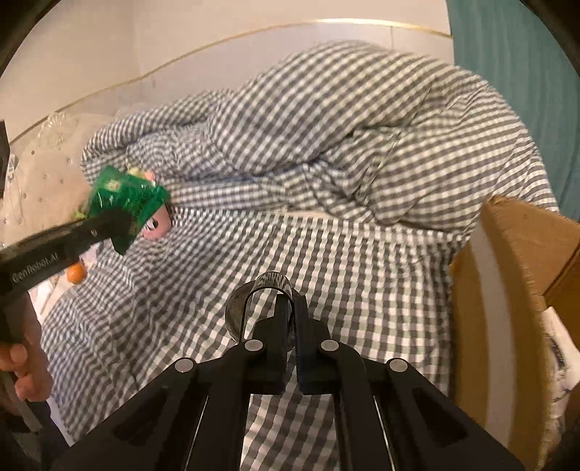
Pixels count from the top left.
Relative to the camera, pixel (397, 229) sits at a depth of 345 mm.
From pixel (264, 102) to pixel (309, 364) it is 369 mm.
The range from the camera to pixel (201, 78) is 1045 mm.
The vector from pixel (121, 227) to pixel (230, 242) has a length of 257 mm.
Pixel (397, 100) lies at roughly 270 mm from the camera.
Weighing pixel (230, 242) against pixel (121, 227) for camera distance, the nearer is pixel (121, 227).
